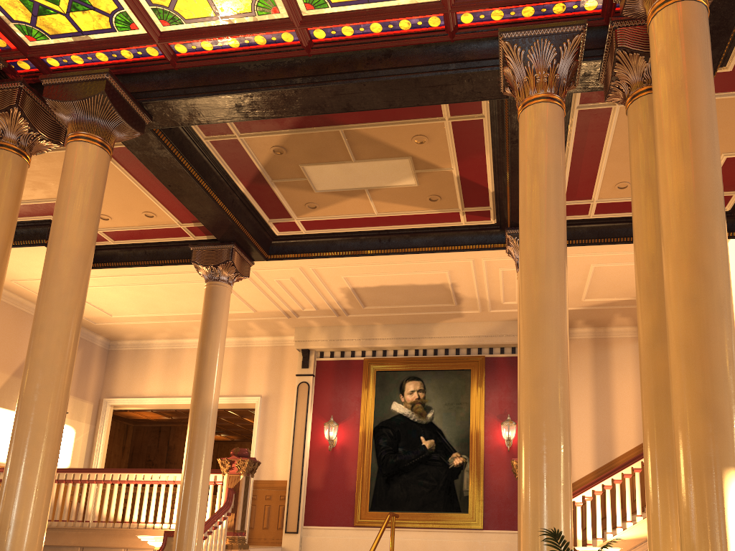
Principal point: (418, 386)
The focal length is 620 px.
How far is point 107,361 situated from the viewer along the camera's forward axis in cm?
1439

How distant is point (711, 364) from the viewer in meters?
3.30

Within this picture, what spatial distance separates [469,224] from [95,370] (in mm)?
9880

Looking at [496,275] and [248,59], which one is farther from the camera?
[496,275]

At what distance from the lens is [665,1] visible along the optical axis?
12.8 ft

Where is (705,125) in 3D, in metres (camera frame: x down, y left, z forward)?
(-1.53, -1.67, 3.64)

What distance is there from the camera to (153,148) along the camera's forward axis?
6.41 meters

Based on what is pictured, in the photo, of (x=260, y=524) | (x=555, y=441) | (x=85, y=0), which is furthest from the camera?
(x=260, y=524)

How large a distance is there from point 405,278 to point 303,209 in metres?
2.77

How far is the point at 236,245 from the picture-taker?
8.47 metres

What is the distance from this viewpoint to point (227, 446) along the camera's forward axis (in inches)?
755

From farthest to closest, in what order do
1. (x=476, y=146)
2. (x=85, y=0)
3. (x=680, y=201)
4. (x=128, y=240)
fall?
(x=128, y=240) → (x=476, y=146) → (x=85, y=0) → (x=680, y=201)

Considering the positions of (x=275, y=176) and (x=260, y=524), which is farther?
(x=260, y=524)

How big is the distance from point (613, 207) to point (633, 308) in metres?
4.12

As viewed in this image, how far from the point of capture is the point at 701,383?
3.29 metres

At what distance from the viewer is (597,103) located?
19.8 ft

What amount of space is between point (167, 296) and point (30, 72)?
238 inches

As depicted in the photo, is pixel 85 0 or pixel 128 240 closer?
pixel 85 0

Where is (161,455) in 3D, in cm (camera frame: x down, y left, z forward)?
(177, 657, 1611)

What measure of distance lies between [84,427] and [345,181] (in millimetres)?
9499

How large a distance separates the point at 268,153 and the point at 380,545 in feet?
25.5

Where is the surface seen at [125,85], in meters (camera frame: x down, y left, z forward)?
(-2.77, 2.72, 5.75)

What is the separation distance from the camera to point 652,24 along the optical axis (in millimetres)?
3990
